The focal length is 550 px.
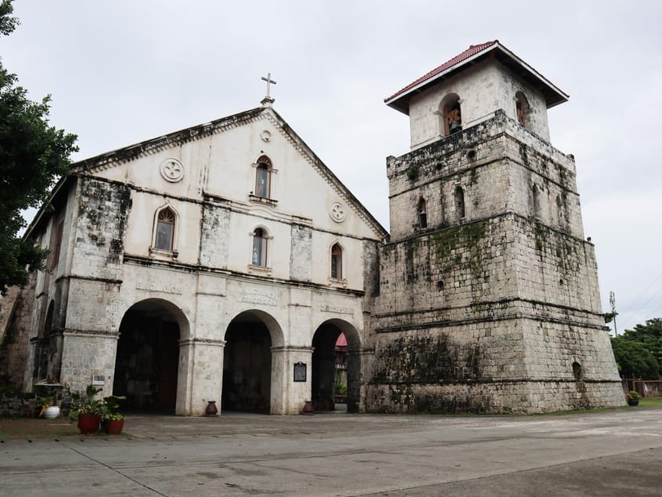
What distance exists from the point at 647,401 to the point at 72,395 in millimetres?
27325

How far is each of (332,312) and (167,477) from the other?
1756 centimetres

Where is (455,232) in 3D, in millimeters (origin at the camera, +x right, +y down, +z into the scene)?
(5088, -635, 22422)

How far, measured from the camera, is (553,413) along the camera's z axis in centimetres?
1877

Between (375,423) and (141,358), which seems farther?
(141,358)

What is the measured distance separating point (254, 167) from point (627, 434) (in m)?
16.2

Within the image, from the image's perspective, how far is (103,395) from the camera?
16994mm

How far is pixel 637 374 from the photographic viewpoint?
4135 cm

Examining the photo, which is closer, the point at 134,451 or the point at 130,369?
the point at 134,451

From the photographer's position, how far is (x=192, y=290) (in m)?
19.7

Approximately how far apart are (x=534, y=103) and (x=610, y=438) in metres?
18.0

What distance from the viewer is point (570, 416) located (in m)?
17.3

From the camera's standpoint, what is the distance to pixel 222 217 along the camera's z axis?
2091 cm

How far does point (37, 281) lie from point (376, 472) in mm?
20081

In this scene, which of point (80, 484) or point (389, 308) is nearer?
point (80, 484)

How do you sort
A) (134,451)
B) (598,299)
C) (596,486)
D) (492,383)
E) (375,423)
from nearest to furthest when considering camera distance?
(596,486) → (134,451) → (375,423) → (492,383) → (598,299)

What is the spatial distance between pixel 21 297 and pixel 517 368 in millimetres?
20943

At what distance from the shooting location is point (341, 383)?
44272mm

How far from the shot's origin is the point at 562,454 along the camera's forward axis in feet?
25.8

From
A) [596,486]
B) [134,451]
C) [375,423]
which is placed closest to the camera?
[596,486]

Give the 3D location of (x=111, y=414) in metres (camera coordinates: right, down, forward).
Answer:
(-4.69, 3.53, 11.64)

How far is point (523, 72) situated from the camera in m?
23.7

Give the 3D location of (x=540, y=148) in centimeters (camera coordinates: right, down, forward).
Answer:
(895, -427, 2336)
